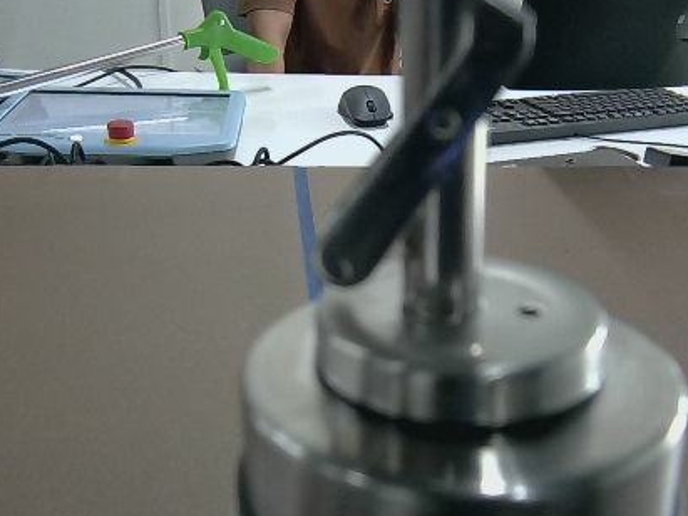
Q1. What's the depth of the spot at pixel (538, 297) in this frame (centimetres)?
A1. Somewhere near 19.1 cm.

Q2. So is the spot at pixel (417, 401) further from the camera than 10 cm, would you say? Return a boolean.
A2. True

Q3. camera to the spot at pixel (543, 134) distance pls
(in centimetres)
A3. I'd say 104.5 cm.

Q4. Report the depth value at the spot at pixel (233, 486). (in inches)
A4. Around 12.5 in.

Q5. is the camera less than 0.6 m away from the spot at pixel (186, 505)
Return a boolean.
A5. True

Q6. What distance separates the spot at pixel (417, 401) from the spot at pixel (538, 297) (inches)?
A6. Roughly 1.8 in.

